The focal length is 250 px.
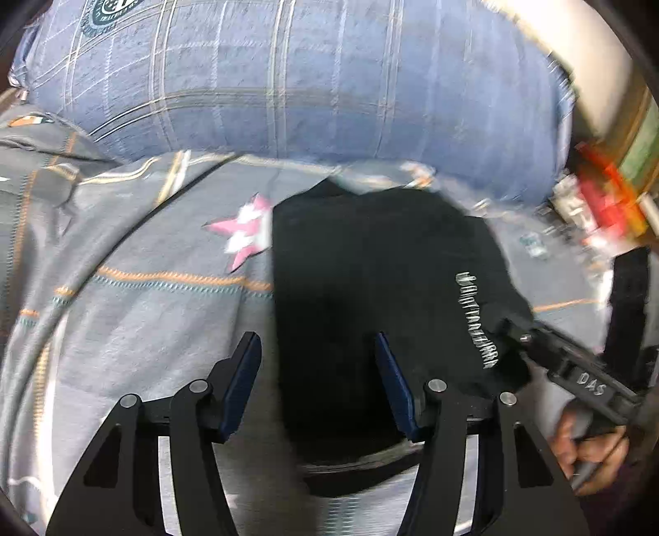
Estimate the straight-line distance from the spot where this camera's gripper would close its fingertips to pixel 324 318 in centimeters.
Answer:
1.2

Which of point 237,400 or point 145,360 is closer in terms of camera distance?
point 237,400

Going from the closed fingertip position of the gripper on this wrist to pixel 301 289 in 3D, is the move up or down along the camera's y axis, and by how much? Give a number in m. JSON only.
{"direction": "up", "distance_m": 0.024}

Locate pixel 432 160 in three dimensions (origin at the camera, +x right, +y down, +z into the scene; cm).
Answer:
(19.8, -19.1, 37.8)

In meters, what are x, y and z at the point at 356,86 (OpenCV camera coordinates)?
(0.052, -0.250, 0.277)

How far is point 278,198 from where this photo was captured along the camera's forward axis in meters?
0.249

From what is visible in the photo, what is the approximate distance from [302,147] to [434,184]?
0.210 m

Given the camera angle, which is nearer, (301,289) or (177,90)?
(301,289)

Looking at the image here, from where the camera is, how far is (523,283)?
0.825 feet

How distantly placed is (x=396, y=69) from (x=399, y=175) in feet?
0.546

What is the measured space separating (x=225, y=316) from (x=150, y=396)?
0.077 meters

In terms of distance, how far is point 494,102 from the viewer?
0.309m

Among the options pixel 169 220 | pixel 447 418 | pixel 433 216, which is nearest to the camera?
pixel 447 418

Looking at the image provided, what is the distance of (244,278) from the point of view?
0.182m

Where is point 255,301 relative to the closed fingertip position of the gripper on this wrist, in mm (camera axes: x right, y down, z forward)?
(-44, -13, 42)

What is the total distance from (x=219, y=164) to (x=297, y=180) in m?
0.102

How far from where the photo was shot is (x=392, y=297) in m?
0.139

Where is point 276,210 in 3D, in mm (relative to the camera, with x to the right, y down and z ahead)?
(-31, -44, 182)

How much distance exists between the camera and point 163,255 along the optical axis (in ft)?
0.586

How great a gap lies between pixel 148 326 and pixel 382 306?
0.501ft

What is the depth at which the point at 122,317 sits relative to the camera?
5.57 inches

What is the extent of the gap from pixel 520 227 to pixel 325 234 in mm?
401

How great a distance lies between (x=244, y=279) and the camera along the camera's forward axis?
0.597 ft

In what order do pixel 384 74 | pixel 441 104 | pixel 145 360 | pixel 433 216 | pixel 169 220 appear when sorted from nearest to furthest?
pixel 145 360 → pixel 433 216 → pixel 169 220 → pixel 384 74 → pixel 441 104

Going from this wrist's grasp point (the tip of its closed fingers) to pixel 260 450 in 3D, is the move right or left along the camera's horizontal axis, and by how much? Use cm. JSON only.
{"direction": "left", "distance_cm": 3.3}

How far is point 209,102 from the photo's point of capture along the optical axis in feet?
0.815

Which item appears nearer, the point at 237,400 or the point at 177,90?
the point at 237,400
